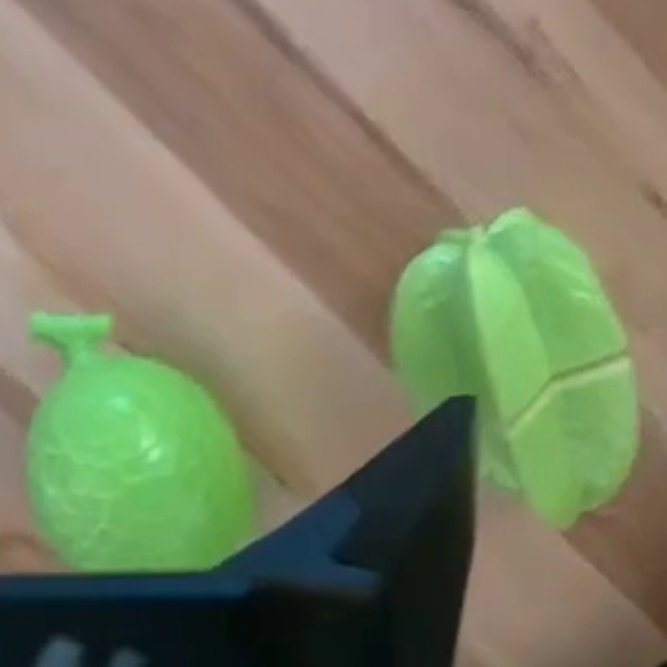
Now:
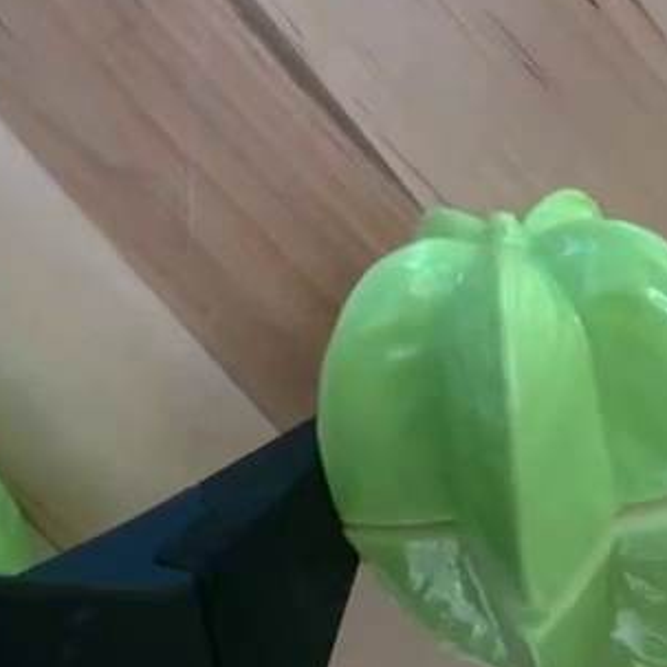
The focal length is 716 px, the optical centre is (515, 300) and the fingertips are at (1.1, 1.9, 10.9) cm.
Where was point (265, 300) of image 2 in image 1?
[356, 265]
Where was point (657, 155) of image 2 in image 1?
[598, 170]
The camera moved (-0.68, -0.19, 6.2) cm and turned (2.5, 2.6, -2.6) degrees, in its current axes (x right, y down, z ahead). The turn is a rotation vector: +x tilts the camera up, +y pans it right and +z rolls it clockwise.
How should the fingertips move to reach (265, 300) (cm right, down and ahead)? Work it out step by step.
In image 1: (356, 265)
Lens distortion: small
Without the rotation = (356, 265) rotated by (-2.5, -2.6, 2.6) degrees = (323, 288)
Shift in x = 323 − 265 = 58 px
Pixels from centre = 323 − 515 = -192 px
Depth = (focal length × move right − pixels from centre × move ahead) ÷ shift = (716 × (-0.68) − (-192) × 6.2) ÷ 58 = (-486.88 − (-1190.4)) ÷ 58 = 703.52 ÷ 58 = 12.1 cm
Right of the camera = (x − centre x) × depth ÷ focal length = (265 − 515) × 12.1 ÷ 716 = -4.2 cm
Down from the camera = (y − centre y) × depth ÷ focal length = (300 − 300) × 12.1 ÷ 716 = 0.0 cm
Offset = (right, down, depth) − fingertips = (-4.2, 0.0, 12.1) − (1.1, 1.9, 10.9) = (-5.3, -1.9, 1.2) cm
If I closed now, would that point be between the fingertips? no
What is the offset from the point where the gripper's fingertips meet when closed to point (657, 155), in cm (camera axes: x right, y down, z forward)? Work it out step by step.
In image 1: (598, 170)
Lens distortion: small
Without the rotation = (598, 170) rotated by (-2.5, -2.6, 2.6) degrees = (570, 206)
Shift in x = 570 − 657 = -87 px
Pixels from centre = 570 − 515 = 55 px
Depth = (focal length × move right − pixels from centre × move ahead) ÷ shift = (716 × (-0.68) − 55 × 6.2) ÷ (-87) = (-486.88 − 341) ÷ (-87) = -827.88 ÷ (-87) = 9.5 cm
Right of the camera = (x − centre x) × depth ÷ focal length = (657 − 515) × 9.5 ÷ 716 = 1.9 cm
Down from the camera = (y − centre y) × depth ÷ focal length = (155 − 300) × 9.5 ÷ 716 = -1.9 cm
Offset = (right, down, depth) − fingertips = (1.9, -1.9, 9.5) − (1.1, 1.9, 10.9) = (0.8, -3.8, -1.4) cm
If I closed now, would that point be between the fingertips? no
